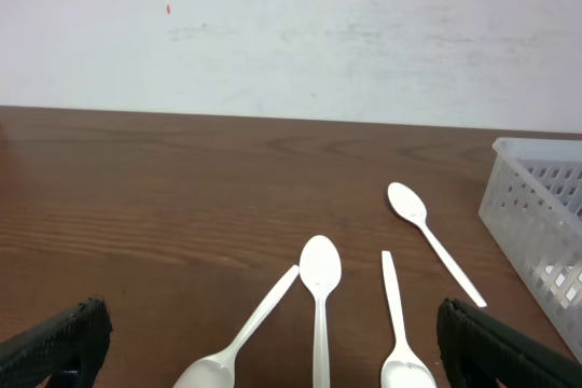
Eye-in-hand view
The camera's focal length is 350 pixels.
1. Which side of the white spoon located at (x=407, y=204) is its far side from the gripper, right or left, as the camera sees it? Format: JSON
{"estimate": "right"}
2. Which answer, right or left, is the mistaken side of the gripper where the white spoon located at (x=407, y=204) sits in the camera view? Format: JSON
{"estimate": "left"}
